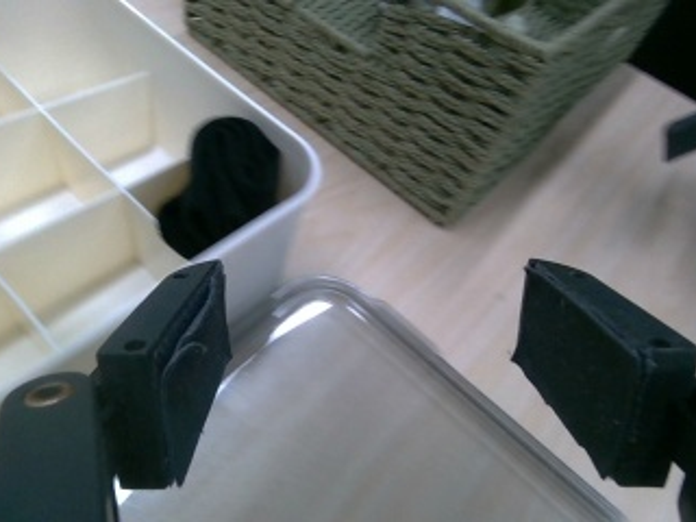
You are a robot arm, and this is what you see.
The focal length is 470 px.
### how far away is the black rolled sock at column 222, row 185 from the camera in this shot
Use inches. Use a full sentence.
The black rolled sock at column 222, row 185 appears at a camera distance of 6.9 in.

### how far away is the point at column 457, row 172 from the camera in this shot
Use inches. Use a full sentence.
The point at column 457, row 172 appears at a camera distance of 10.5 in.

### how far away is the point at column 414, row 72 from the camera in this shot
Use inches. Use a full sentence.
The point at column 414, row 72 appears at a camera distance of 9.9 in.

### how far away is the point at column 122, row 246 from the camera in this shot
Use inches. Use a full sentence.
The point at column 122, row 246 appears at a camera distance of 8.6 in.

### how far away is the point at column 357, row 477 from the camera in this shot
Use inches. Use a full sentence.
The point at column 357, row 477 appears at a camera distance of 7.8 in.

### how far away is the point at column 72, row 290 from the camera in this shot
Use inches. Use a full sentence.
The point at column 72, row 290 appears at a camera distance of 8.3 in.

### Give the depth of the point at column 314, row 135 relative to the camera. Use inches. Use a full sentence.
The distance from the camera to the point at column 314, row 135 comes out to 12.6 in.

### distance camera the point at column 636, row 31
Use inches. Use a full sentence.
Looking through the camera, the point at column 636, row 31 is about 16.1 in away.

